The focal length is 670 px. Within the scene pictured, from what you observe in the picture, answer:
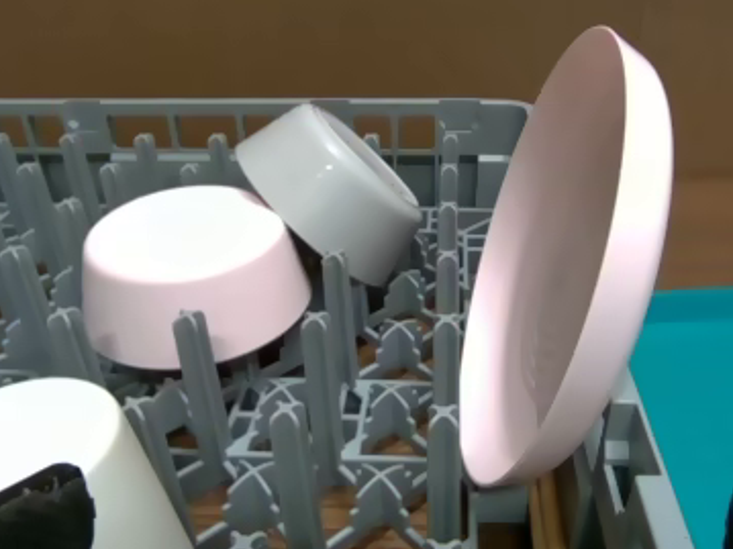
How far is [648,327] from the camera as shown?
1.296 feet

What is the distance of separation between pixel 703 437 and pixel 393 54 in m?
0.384

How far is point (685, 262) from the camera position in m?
0.464

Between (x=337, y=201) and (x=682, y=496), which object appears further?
(x=337, y=201)

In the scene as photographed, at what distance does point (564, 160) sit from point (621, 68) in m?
0.090

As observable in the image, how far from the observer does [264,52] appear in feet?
1.837

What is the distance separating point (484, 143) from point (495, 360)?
216mm

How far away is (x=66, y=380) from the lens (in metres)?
0.202

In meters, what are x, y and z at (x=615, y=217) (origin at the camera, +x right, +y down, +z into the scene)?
(0.068, -0.016, 0.177)

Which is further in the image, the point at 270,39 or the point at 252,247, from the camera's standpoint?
the point at 270,39

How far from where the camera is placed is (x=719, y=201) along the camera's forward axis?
546mm

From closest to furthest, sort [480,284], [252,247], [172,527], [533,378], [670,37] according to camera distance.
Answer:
[172,527] < [533,378] < [252,247] < [480,284] < [670,37]

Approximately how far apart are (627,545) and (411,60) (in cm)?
45.1

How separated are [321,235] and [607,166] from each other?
0.148 m

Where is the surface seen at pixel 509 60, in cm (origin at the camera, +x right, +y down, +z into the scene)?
(12.1, -18.1, 55.0)

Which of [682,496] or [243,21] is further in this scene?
[243,21]

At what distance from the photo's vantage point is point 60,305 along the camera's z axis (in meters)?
0.425

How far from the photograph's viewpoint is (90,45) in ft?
1.860

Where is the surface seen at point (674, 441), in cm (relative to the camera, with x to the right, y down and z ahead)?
(15.1, 8.2, 31.5)

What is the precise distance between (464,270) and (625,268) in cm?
25.2

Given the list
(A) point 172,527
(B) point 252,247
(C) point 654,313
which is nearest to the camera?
(A) point 172,527

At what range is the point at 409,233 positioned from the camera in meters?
0.374

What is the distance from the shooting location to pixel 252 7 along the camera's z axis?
0.541 meters
